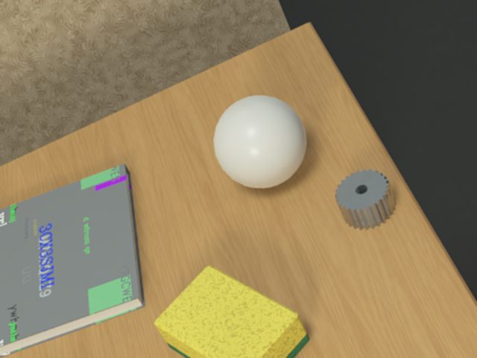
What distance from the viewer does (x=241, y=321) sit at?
75.8 centimetres

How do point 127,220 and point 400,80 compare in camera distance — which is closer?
point 127,220

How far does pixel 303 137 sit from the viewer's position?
2.792 feet

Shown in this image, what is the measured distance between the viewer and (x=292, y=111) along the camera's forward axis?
0.852 metres

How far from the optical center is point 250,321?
757 millimetres

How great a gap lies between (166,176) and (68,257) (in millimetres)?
101

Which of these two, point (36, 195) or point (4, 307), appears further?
point (36, 195)

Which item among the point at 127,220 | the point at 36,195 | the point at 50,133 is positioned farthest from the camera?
the point at 50,133

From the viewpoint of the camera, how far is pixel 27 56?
53.58 inches

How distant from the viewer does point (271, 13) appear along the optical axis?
55.62 inches

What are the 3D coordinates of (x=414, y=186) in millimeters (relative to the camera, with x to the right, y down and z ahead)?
(265, 12, 1809)

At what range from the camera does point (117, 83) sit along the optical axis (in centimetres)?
141.7

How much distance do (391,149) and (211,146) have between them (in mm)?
986

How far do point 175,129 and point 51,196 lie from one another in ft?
0.367

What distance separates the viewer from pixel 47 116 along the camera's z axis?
1419 millimetres

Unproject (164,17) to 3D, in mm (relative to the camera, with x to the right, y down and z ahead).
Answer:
(-85, -185, 1377)

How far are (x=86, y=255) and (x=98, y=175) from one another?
3.24 inches

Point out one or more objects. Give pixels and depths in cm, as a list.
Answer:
- ball (260,142): 83.0 cm
- gear (365,199): 80.7 cm
